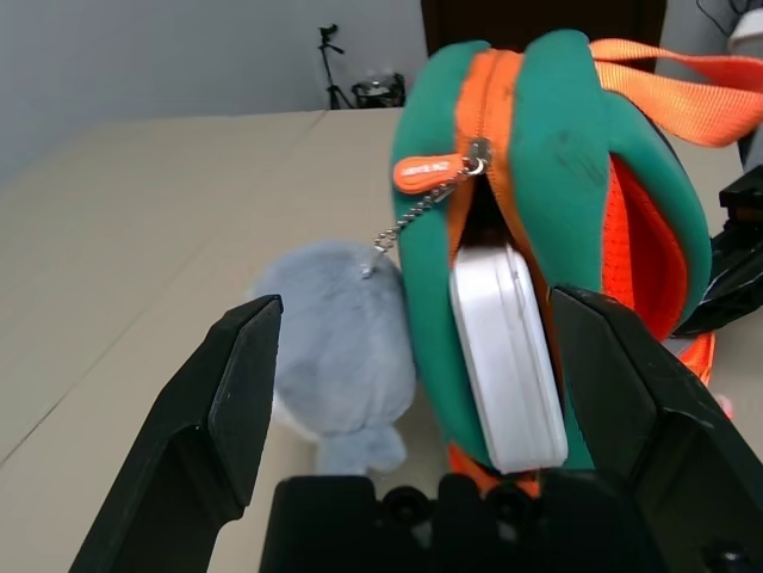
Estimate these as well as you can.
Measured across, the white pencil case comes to 29 millimetres.
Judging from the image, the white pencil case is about 87 millimetres long.
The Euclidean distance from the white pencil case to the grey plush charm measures 63 millimetres.
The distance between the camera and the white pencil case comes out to 171 millimetres.
